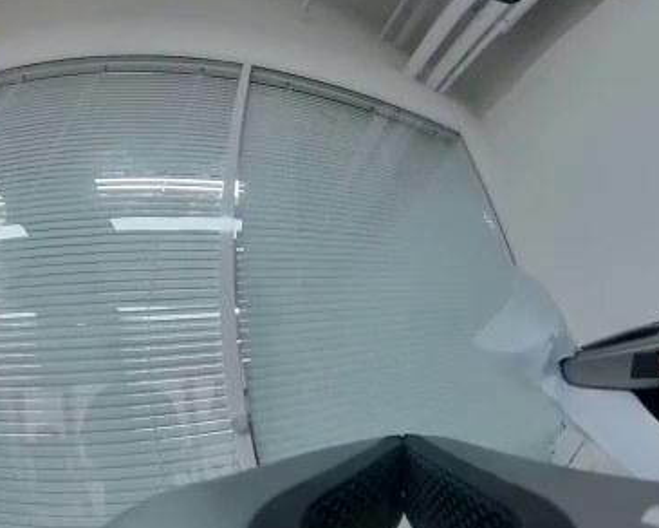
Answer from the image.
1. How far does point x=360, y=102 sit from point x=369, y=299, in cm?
92.2 cm.
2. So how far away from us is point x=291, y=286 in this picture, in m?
0.669 m.
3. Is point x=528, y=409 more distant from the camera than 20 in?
Yes.
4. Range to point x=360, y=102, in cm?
115.5 cm.
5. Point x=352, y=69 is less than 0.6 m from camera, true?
No.
